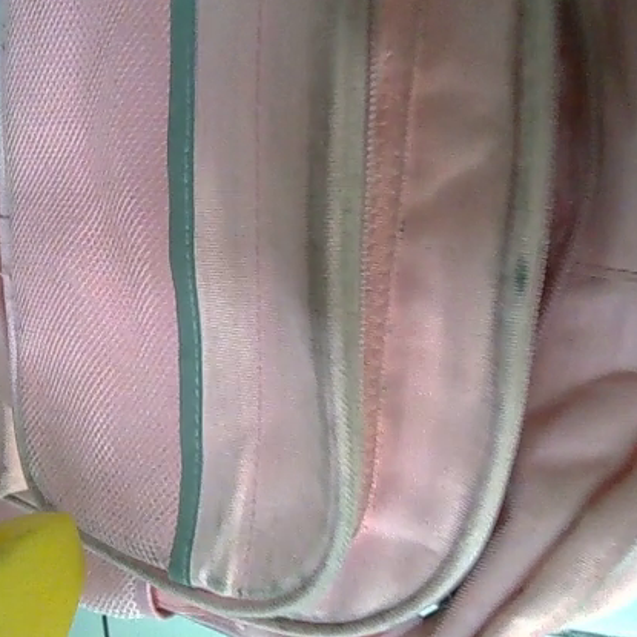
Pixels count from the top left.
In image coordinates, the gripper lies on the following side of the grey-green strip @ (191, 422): right.
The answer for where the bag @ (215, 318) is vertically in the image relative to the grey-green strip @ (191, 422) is up.
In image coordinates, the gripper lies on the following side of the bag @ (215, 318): right.
